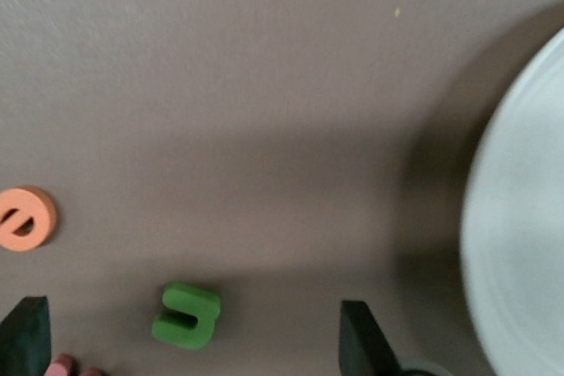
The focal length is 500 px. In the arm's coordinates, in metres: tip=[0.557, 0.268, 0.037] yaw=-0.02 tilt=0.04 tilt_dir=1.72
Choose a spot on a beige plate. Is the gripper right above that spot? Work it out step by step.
Beige plate: pixel (559, 232)
Where the gripper would land: (205, 268)
Gap right in the picture ≈ 0.143 m
Gap up in the picture ≈ 0.015 m
Picture right, in the arm's axes = (cos(yaw), sin(yaw)) = (cos(-0.02), sin(-0.02)) = (1.000, -0.020)
Picture up, in the arm's axes = (-sin(yaw), cos(yaw)) = (0.020, 1.000)
Move = gap right × picture right + gap up × picture up = 0.143 × (1.000, -0.020) + 0.015 × (0.020, 1.000) = (0.143, 0.012) m
New position = tip + move = (0.557, 0.268) + (0.143, 0.012) = (0.700, 0.280) m
Distance to move = √(0.143² + 0.012²) = 0.144 m
Lined up (within 0.02 m)? 0.144 ≥ 0.02, so no
